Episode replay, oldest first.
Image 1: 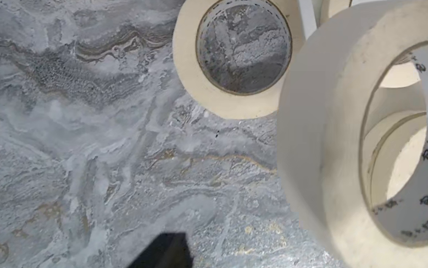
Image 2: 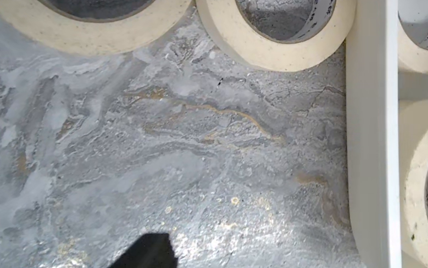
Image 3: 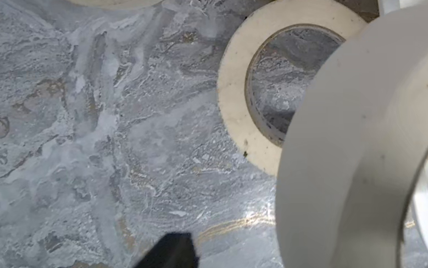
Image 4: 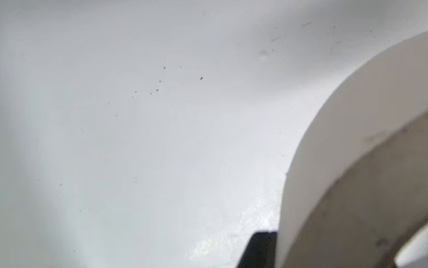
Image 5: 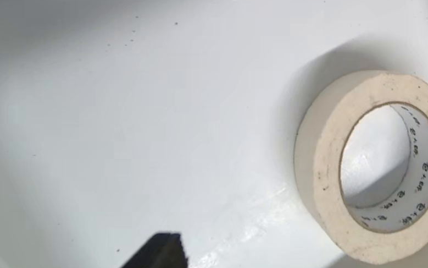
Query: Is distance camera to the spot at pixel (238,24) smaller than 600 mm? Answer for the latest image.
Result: yes
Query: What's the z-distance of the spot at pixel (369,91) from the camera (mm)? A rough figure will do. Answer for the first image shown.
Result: 149 mm
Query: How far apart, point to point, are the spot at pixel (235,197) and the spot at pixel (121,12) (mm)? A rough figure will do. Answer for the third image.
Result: 153 mm
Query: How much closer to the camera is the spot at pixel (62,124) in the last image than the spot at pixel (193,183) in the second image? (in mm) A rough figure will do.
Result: 43 mm
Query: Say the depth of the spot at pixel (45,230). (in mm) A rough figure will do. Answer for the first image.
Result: 369 mm
